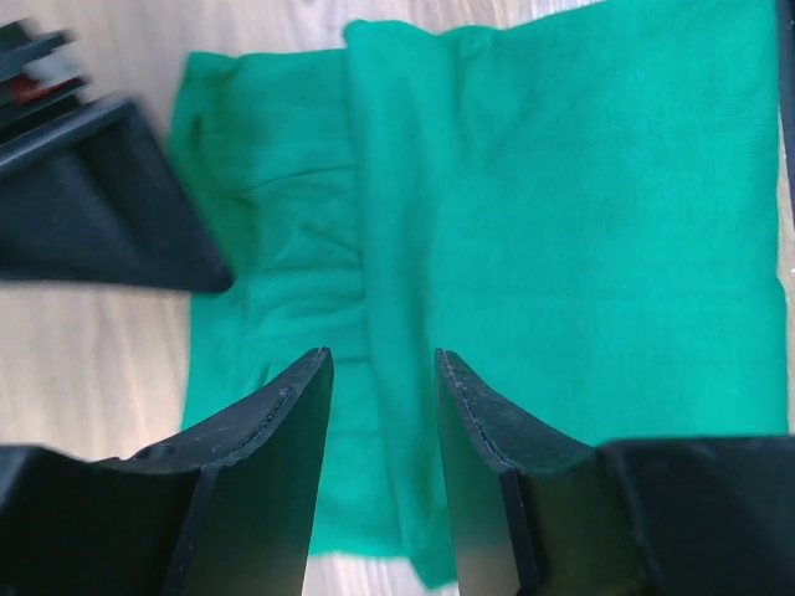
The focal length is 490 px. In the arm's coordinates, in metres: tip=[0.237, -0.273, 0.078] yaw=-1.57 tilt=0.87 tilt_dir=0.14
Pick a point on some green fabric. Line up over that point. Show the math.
Green fabric: pixel (537, 199)
Where the gripper would land: (410, 338)
Gap right in the image: about 0.053 m
Gap up in the image: about 0.058 m
Image right, in the arm's axes = (cos(yaw), sin(yaw)) = (cos(-1.57), sin(-1.57)) = (0.001, -1.000)
Image up, in the arm's axes = (-sin(yaw), cos(yaw)) = (1.000, 0.001)
Move = gap right * image right + gap up * image up = 0.053 * (0.001, -1.000) + 0.058 * (1.000, 0.001) = (0.058, -0.053) m
Target = tip + move = (0.237, -0.273) + (0.058, -0.053) = (0.295, -0.326) m
Length of the move = sqrt(0.058^2 + (-0.053)^2) = 0.079 m
Lined up before moving (within 0.02 m)? 0.079 >= 0.02, so no
